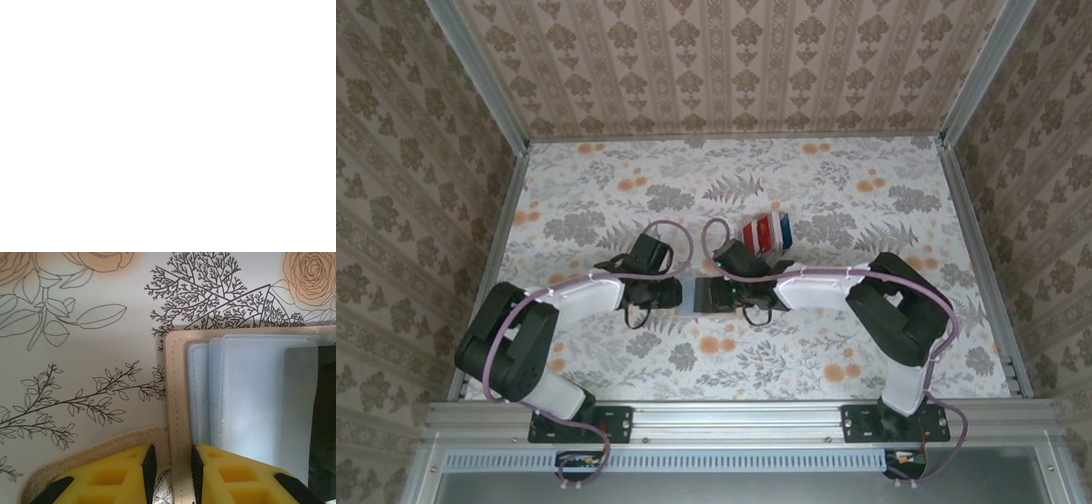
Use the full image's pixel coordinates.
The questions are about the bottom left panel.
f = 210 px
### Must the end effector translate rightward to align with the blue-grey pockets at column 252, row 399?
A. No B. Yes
B

